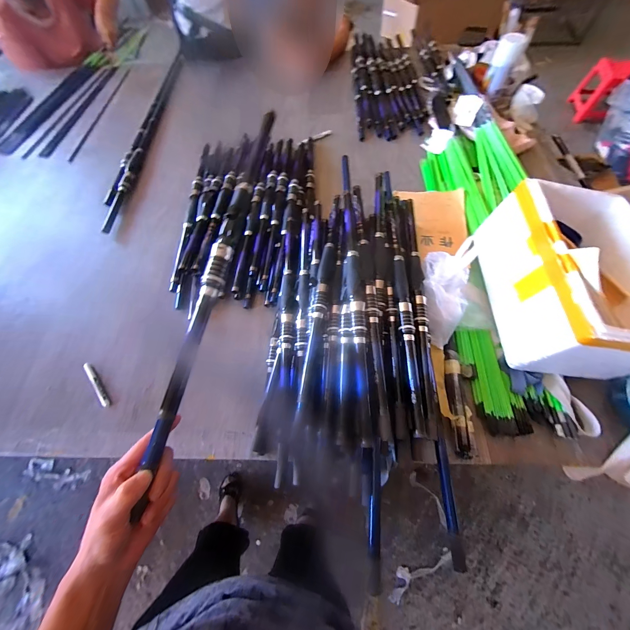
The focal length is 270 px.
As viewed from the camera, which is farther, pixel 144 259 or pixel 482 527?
pixel 482 527

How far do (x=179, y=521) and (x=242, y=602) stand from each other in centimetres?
106.5

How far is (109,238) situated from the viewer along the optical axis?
0.77 m

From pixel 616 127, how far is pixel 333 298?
7.574ft

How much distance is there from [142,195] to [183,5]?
31.68 inches

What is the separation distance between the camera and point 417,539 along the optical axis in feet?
3.54

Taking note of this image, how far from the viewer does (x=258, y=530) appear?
1.11 m

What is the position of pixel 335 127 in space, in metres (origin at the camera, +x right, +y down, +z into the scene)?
(0.068, -0.628, 0.917)

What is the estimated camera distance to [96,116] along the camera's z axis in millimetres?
1002

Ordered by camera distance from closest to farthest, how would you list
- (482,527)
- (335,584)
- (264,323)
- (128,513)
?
(128,513) → (264,323) → (335,584) → (482,527)

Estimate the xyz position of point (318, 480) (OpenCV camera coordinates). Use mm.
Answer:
(14, 702, 1159)

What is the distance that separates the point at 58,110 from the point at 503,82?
59.94 inches

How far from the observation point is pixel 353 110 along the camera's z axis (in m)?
0.93

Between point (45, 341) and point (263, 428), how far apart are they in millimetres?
588

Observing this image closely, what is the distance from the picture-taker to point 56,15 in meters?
1.16

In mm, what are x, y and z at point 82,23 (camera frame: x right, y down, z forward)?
(-1061, -1329, 1248)

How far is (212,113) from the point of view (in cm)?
110.3

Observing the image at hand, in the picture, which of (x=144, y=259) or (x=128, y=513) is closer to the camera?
(x=128, y=513)

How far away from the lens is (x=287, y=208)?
0.74 m

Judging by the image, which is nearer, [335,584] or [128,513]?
[128,513]

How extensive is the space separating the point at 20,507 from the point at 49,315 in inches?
44.11

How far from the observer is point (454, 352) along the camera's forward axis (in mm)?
570

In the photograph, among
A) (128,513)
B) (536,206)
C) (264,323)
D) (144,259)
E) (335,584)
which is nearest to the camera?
(128,513)
